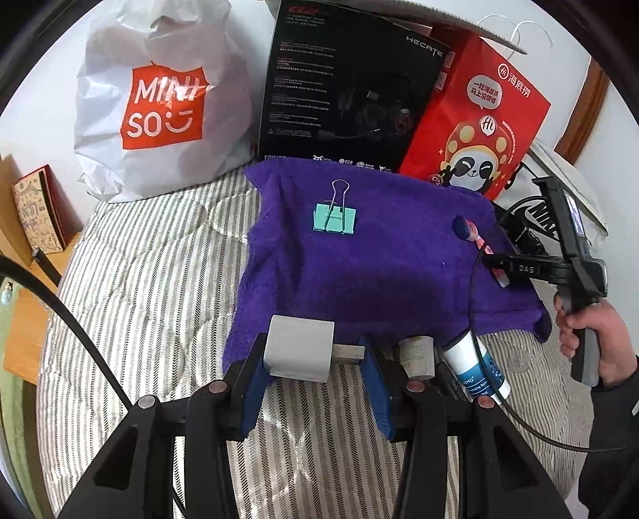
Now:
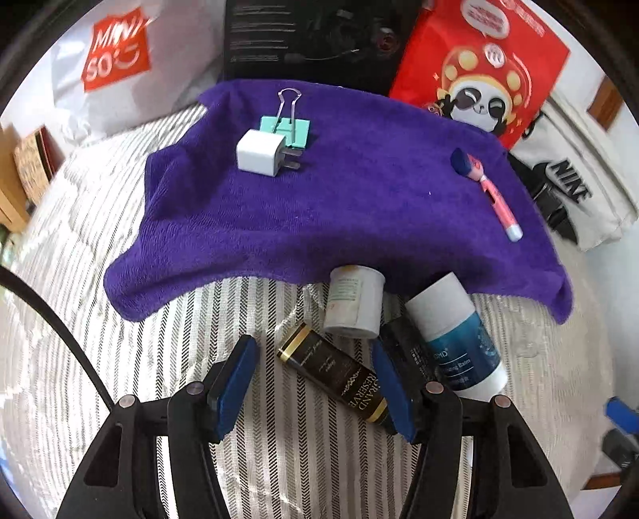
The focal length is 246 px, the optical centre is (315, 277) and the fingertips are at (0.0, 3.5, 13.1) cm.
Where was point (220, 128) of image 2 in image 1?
[285, 214]
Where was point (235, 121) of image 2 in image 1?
[290, 205]
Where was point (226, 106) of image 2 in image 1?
[281, 189]
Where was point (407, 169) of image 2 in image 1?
[421, 239]
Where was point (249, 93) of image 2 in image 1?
[294, 174]
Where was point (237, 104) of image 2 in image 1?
[288, 186]
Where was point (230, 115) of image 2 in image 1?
[285, 197]
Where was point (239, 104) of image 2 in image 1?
[289, 186]
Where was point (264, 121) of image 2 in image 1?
[319, 208]
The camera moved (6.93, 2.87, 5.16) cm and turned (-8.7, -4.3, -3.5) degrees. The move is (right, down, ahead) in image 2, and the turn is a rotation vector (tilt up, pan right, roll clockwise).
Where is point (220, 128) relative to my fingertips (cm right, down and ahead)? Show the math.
In image 1: (285, 214)
Lens distortion: too large to triangulate
Depth by eye ≈ 15.9 cm
Right of the camera ≈ -7.6 cm
Down from the camera ≈ -11.9 cm
Offset = (right, down, depth) - fingertips = (-7.6, -11.9, 15.9) - (0.0, 3.5, 13.1) = (-7.6, -15.4, 2.8) cm
Between the fingers? no
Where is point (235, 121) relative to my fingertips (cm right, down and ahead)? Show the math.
In image 1: (290, 205)
Lens distortion: too large to triangulate
Depth by eye ≈ 17.8 cm
Right of the camera ≈ -7.2 cm
Down from the camera ≈ -13.8 cm
Offset = (right, down, depth) - fingertips = (-7.2, -13.8, 17.8) - (0.0, 3.5, 13.1) = (-7.2, -17.3, 4.7) cm
Between the fingers? no
